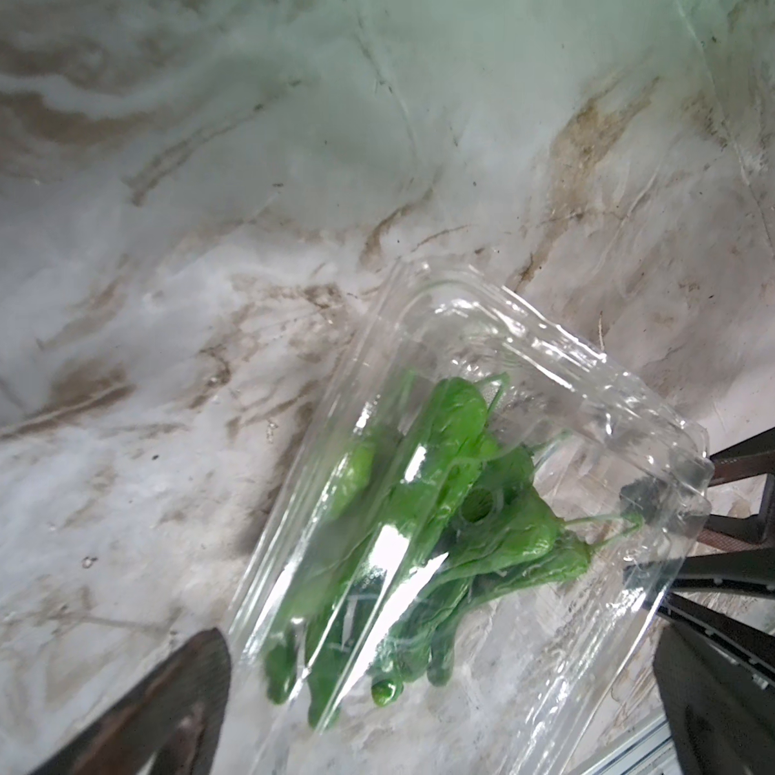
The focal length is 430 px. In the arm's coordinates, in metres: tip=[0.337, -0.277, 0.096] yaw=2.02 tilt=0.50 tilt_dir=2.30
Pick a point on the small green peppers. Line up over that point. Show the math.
Small green peppers: pixel (435, 483)
Spot straight below the gripper: (382, 537)
Gap right in the picture: about 0.018 m
Gap up in the picture: about 0.014 m
Picture right, in the arm's axes = (cos(yaw), sin(yaw)) = (cos(2.02), sin(2.02)) = (-0.434, 0.901)
Picture up, in the arm's axes = (-sin(yaw), cos(yaw)) = (-0.901, -0.434)
Move = gap right * picture right + gap up * picture up = 0.018 * (-0.434, 0.901) + 0.014 * (-0.901, -0.434) = (-0.020, 0.010) m
Goal = tip + move = (0.337, -0.277) + (-0.020, 0.010) = (0.317, -0.267) m
Distance to move = sqrt((-0.020)^2 + 0.010^2) = 0.022 m
Lined up to begin with (within 0.02 m)? 0.022 >= 0.02, so no
